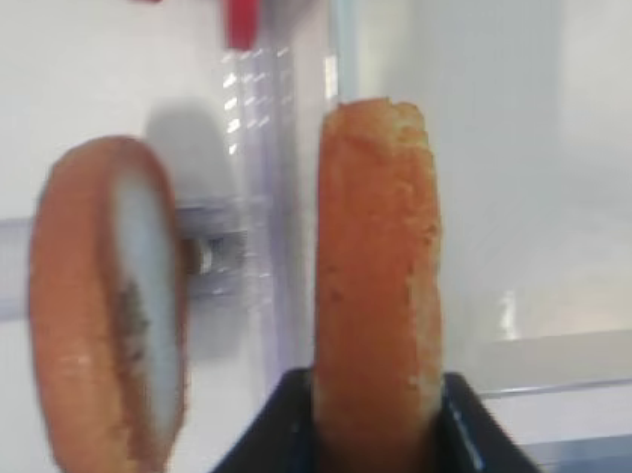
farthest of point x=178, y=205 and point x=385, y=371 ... point x=178, y=205
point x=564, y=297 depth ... 0.267 m
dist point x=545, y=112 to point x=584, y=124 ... 0.014 m
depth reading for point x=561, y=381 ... 0.273 m
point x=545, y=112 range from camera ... 0.246 m
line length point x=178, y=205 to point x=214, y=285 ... 0.031 m
